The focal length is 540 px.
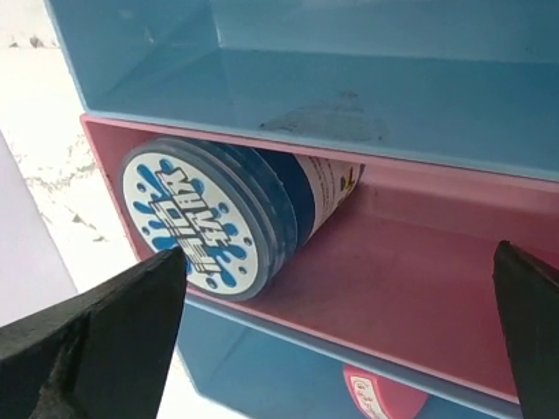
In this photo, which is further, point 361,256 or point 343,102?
point 361,256

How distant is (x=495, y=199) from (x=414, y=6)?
7.7 cm

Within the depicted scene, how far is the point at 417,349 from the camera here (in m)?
0.173

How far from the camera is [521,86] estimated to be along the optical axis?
14.6 cm

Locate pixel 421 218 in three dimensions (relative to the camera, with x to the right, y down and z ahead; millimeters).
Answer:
(59, 4, 219)

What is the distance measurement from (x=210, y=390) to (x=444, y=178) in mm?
153

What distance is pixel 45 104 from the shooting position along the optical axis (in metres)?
0.349

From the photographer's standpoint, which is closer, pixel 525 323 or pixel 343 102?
pixel 525 323

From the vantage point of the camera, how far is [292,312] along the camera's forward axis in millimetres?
196

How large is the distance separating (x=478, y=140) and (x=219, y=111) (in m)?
0.080

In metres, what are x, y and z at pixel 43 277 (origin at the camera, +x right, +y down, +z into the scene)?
(-0.186, 0.053, 0.452)

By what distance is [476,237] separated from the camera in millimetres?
207

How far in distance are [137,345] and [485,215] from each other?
13.8cm

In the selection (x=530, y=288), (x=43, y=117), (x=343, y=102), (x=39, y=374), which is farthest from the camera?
(x=43, y=117)

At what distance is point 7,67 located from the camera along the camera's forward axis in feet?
1.151

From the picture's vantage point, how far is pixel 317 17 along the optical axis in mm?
198

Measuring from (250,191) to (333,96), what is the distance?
0.127ft

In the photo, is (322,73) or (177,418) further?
(177,418)

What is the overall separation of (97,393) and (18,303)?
37.8 centimetres

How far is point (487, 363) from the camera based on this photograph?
160 millimetres

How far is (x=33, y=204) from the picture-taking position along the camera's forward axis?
43.2 cm

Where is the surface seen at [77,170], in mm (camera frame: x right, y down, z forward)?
(-131, -26, 369)

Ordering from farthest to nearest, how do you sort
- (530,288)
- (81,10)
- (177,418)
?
(177,418), (81,10), (530,288)
